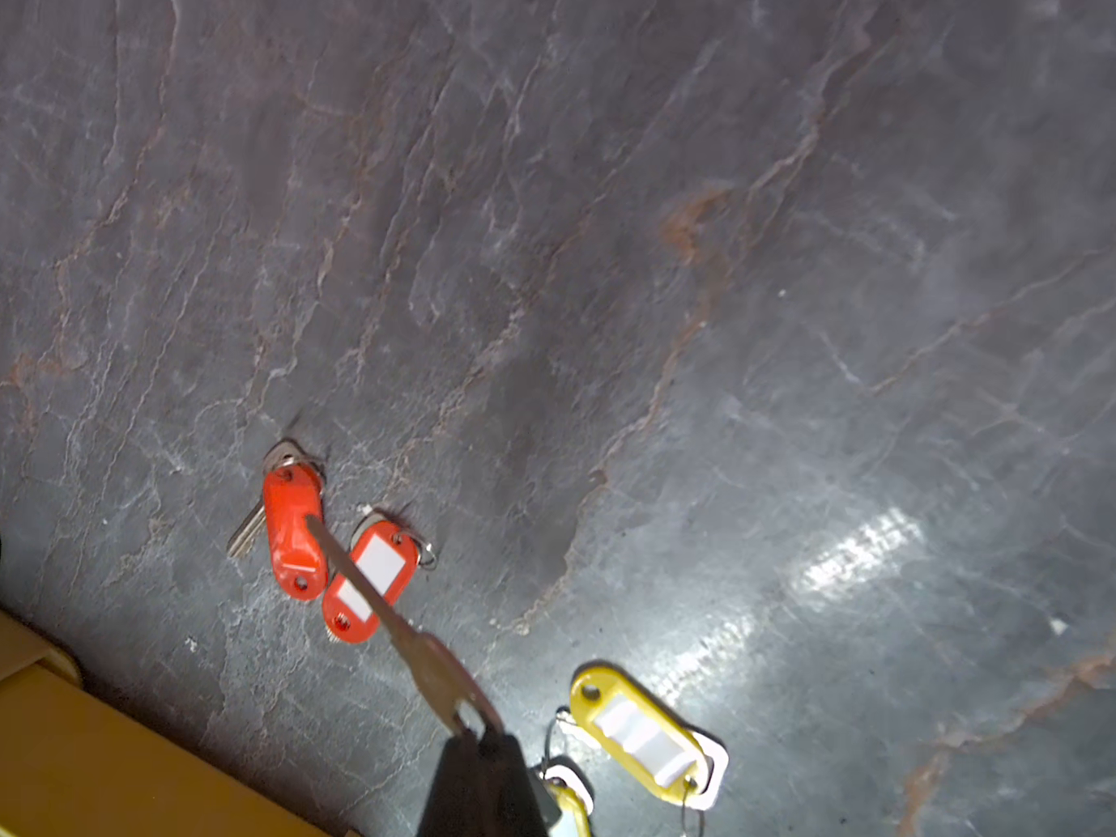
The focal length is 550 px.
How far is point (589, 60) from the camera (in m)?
0.145
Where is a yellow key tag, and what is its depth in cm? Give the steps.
Location: (636, 730)
Edges: (576, 676), (701, 790)
Span in the image = sqrt((701 - 576)**2 + (790 - 676)**2) = 169 px
Physical span ~ 5.2 cm
Depth = focal length * physical span / span in the image = 550 * 5.2 / 169 = 16.9 cm
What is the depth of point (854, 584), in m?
0.151
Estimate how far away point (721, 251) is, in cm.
14.5
